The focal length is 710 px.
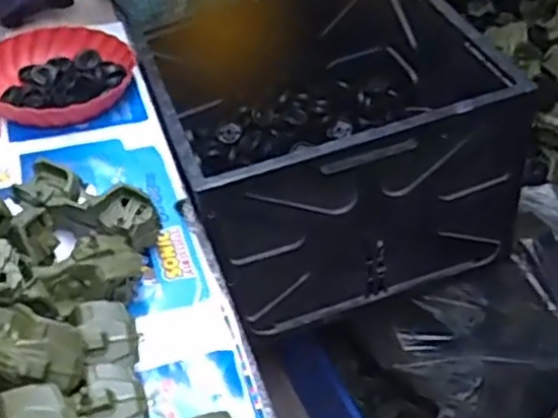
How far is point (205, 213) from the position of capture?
0.863 meters

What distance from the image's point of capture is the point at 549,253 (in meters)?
1.181

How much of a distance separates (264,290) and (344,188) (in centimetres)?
19.0

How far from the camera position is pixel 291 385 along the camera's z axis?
140.1 cm

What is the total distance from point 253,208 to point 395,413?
1.907 feet

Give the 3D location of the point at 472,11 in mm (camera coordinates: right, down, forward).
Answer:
(400, -411, 1539)

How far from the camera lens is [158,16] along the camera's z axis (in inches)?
49.57

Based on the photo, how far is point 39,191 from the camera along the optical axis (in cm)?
81.8

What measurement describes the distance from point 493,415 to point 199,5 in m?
0.831

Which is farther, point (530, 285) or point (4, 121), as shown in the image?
point (530, 285)

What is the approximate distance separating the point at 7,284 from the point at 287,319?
51.9 cm

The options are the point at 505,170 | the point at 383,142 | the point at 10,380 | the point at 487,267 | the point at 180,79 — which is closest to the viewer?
the point at 10,380

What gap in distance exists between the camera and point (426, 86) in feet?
4.105

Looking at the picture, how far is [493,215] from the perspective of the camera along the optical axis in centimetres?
103.7

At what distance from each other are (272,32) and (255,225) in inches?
18.56

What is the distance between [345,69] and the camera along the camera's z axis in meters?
1.267

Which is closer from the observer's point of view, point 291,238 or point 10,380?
point 10,380

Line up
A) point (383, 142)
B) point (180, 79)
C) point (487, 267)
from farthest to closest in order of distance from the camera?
point (180, 79) → point (487, 267) → point (383, 142)

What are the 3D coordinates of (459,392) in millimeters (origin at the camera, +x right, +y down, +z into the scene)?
(275, 281, 1109)

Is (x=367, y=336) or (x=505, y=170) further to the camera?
(x=367, y=336)

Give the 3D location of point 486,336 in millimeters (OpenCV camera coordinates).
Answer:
(324, 201, 1145)

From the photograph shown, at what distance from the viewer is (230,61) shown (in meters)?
1.273

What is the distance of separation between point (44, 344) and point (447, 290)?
2.341 feet
